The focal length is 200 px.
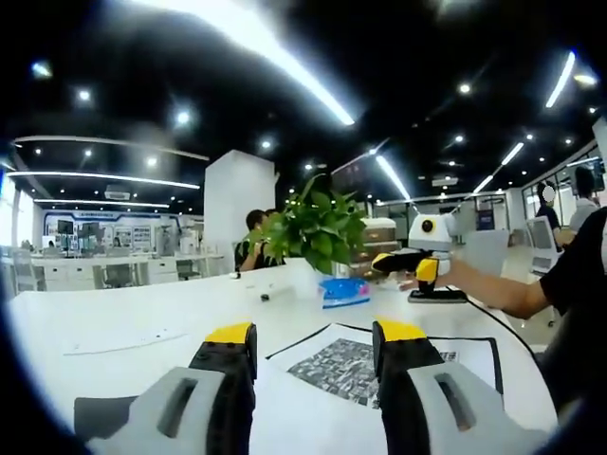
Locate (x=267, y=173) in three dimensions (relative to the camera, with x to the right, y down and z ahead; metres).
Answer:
(-0.873, -1.129, 3.840)

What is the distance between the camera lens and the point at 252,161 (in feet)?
11.611

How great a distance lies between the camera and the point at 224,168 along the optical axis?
10.712 feet

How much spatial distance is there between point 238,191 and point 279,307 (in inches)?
120.75

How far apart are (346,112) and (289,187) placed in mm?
2648

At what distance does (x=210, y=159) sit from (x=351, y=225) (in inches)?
158.57

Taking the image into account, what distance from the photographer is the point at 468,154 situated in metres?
3.400

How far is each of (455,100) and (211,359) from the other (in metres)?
3.657

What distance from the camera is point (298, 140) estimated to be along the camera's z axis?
3.538m

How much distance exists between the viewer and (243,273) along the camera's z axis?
1.093 metres

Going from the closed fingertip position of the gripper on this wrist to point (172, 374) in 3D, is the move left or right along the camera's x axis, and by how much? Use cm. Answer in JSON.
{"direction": "left", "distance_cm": 5.0}

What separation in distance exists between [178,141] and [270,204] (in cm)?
221.7

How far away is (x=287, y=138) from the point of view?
3425 mm

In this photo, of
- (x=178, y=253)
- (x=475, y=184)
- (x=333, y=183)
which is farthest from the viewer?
(x=475, y=184)

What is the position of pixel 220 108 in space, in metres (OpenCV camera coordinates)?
(-1.348, -1.803, 2.344)

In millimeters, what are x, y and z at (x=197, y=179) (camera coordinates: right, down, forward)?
(-2811, -1253, 4270)

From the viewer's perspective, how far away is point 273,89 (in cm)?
217.7

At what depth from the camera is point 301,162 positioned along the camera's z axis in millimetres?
4330

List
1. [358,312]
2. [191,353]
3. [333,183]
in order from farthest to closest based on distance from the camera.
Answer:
[333,183]
[358,312]
[191,353]

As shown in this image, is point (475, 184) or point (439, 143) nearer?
point (439, 143)

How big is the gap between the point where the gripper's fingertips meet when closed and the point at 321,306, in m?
0.401

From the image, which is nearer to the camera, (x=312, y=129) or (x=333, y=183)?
(x=333, y=183)

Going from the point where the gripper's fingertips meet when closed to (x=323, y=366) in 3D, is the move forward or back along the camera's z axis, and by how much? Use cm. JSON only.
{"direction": "forward", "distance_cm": 10.1}

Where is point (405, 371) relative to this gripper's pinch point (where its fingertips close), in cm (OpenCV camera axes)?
(3.8, 0.2, -6.9)

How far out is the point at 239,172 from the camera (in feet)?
10.671

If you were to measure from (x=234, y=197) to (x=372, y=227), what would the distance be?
9.317 ft

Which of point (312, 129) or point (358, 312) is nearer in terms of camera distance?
point (358, 312)
